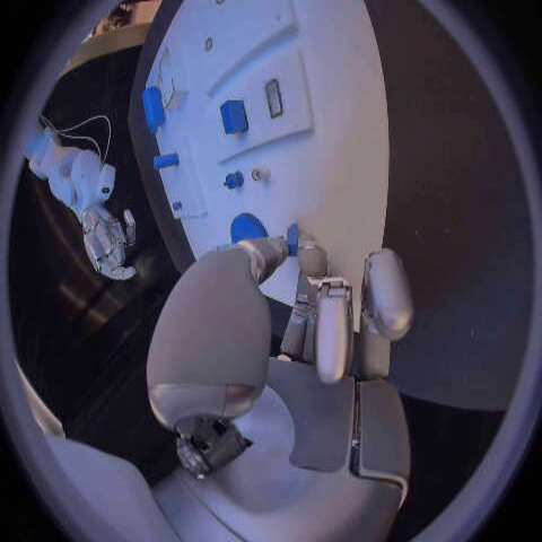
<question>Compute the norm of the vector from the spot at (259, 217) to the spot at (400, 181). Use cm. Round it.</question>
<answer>approximately 14 cm</answer>
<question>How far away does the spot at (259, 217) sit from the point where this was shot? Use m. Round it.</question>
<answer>approximately 0.17 m</answer>
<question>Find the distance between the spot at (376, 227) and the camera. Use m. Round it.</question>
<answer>approximately 0.10 m</answer>
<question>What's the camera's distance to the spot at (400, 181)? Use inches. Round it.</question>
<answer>approximately 3 in</answer>
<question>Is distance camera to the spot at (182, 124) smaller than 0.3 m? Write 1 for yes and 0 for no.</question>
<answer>1</answer>
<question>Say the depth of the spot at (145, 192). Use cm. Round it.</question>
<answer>approximately 44 cm</answer>
